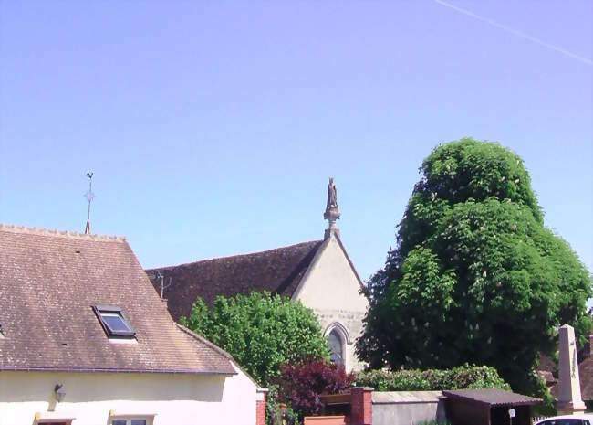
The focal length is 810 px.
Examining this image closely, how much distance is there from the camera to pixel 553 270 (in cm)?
2884

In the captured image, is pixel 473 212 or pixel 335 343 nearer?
pixel 473 212

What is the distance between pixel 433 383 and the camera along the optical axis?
24.4m

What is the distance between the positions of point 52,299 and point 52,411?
10.7 ft

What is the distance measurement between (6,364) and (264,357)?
12.3 meters

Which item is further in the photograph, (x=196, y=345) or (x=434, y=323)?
(x=434, y=323)

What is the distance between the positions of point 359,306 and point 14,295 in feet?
70.4

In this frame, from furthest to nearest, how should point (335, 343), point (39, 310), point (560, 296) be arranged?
point (335, 343) > point (560, 296) > point (39, 310)

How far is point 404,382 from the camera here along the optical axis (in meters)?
24.7

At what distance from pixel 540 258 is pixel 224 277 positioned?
16.2 m

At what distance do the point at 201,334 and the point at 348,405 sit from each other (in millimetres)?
9453

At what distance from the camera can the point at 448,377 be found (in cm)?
2447

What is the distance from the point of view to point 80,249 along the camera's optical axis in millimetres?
22969

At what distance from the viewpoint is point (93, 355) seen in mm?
19391

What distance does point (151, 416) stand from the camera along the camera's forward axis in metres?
20.0

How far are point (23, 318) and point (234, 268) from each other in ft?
67.9

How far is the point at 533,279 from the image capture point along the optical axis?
27.9 metres

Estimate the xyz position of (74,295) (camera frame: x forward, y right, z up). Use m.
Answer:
(21.17, -5.84, -2.18)

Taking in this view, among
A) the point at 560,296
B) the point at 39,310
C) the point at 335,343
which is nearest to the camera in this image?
the point at 39,310

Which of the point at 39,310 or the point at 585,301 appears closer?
the point at 39,310

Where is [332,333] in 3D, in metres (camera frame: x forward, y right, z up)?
(37.81, 1.69, -5.65)

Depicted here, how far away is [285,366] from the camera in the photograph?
2802 cm

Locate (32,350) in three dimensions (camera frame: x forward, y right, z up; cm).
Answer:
(1856, -609, -318)
